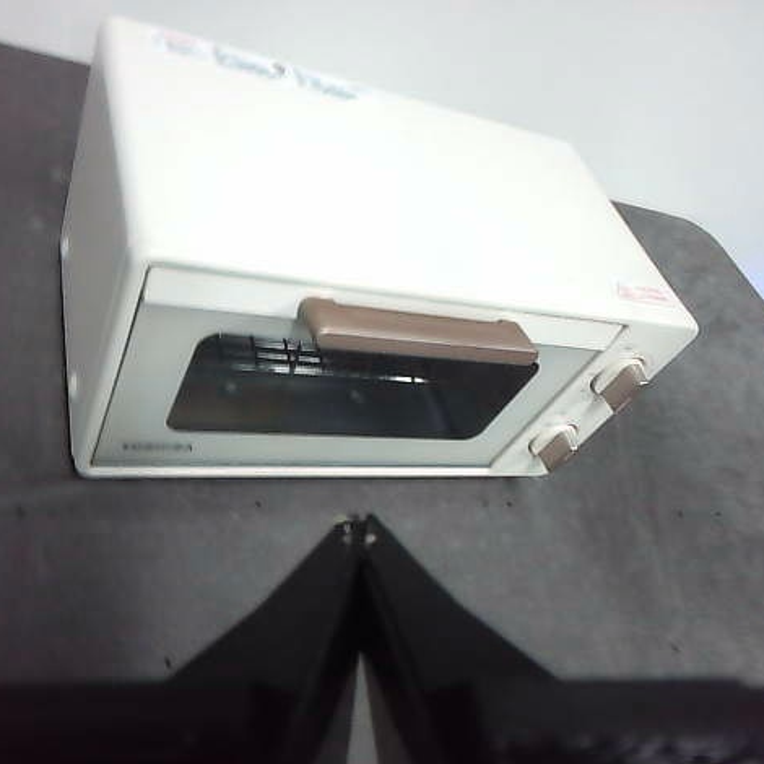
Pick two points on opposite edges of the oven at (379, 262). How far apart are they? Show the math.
True size: about 26.6 cm
Edge pixels: (379, 91), (379, 477)
Size in pixels = 477 - 91 = 386 px
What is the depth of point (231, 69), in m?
0.445
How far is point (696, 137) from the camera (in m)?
1.023
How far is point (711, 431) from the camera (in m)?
0.794
